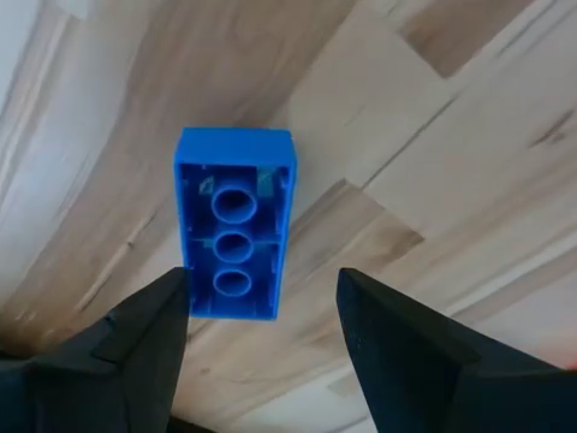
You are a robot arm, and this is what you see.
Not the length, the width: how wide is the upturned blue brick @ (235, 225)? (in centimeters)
About 3.2 centimeters, judging by the image.
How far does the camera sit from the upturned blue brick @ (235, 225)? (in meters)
0.116 meters.
